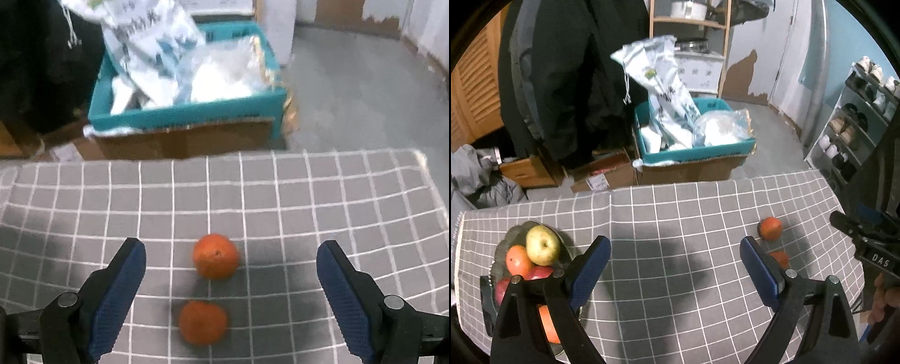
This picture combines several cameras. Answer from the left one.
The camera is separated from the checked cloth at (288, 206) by 322 millimeters.
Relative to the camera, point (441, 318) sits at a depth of 62 millimeters.
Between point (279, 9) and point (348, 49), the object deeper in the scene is point (348, 49).
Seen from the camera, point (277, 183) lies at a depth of 331 millimeters.
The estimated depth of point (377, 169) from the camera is 326 millimeters.
